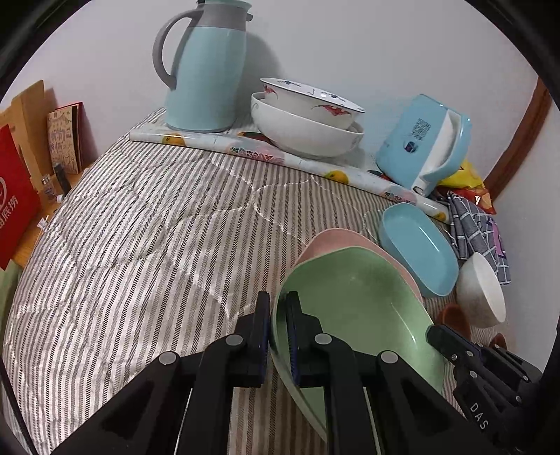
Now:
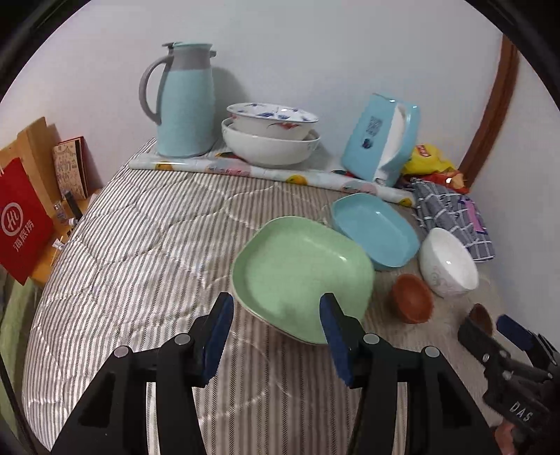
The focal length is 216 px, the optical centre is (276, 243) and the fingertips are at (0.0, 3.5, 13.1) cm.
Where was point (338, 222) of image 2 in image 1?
[385, 234]
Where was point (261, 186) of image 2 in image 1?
[296, 178]
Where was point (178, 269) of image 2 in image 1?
[191, 287]
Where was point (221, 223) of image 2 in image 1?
[248, 224]
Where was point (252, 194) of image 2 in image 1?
[286, 187]
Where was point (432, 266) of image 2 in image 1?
[474, 296]
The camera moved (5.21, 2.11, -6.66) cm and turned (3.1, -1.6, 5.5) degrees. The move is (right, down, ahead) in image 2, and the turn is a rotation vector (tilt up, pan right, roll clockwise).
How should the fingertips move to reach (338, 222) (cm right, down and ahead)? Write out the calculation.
Match in image 1: (385, 234)
Lens distortion: too large to triangulate
Depth ≈ 31.5 cm
Right of the camera ≈ 9.4 cm
Down from the camera ≈ -3.2 cm
Offset = (right, down, depth) − fingertips = (9.4, -3.2, 31.5) − (0.0, 3.5, 13.1) = (9.4, -6.7, 18.4) cm
Would the fingertips close on that exact spot? no
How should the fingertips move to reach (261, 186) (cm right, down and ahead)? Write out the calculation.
Match in image 1: (296, 178)
Lens distortion: small
Without the rotation = (296, 178) rotated by (-3.1, 1.6, -5.5) degrees = (296, 189)
Shift in x = 296 − 261 = 35 px
Pixels from centre = 296 − 276 = 20 px
Depth = (focal length × move right − pixels from centre × move ahead) ÷ shift = (216 × 5.21 − 20 × (-6.66)) ÷ 35 = (1125.36 − (-133.2)) ÷ 35 = 1258.56 ÷ 35 = 36.0 cm
Right of the camera ≈ -2.5 cm
Down from the camera ≈ -9.8 cm
Offset = (right, down, depth) − fingertips = (-2.5, -9.8, 36.0) − (0.0, 3.5, 13.1) = (-2.5, -13.3, 22.9) cm
Would the fingertips close on that exact spot? no
